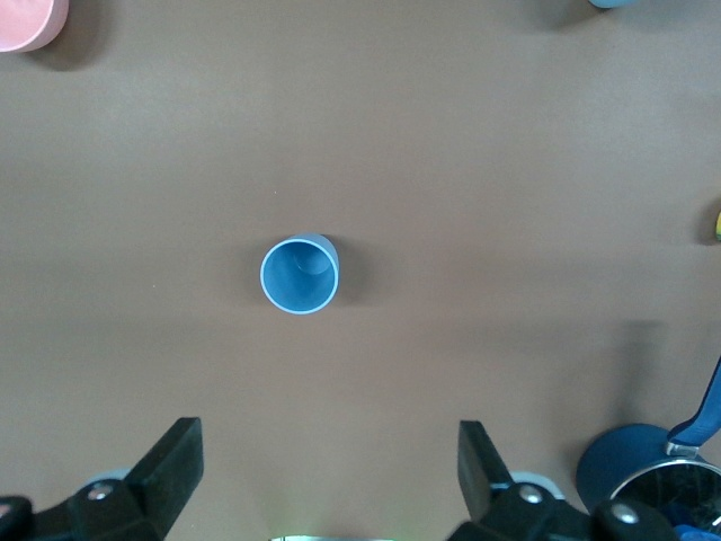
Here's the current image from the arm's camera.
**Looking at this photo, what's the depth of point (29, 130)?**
Point (29, 130) appears at a camera distance of 20.2 in.

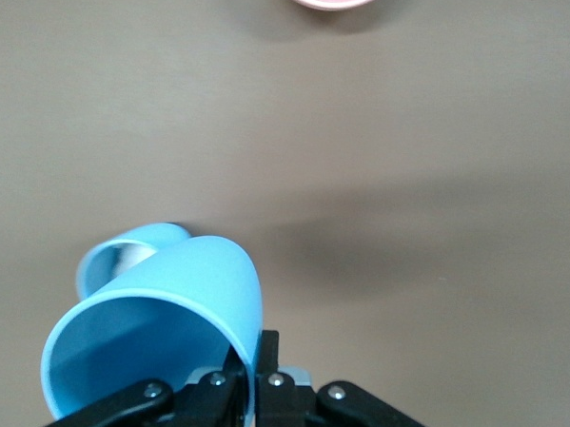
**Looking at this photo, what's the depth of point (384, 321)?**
Point (384, 321) appears at a camera distance of 16.0 in.

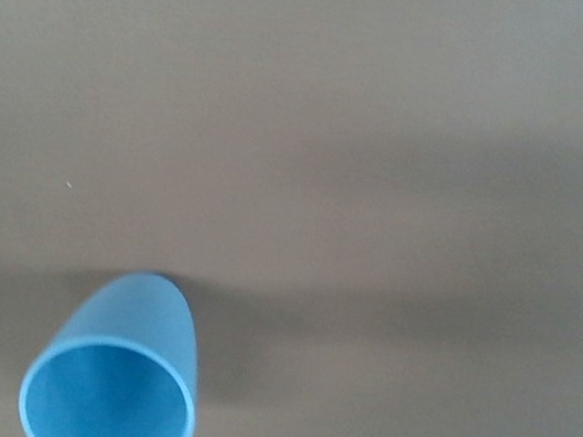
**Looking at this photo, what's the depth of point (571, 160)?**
Point (571, 160) appears at a camera distance of 13.6 in.

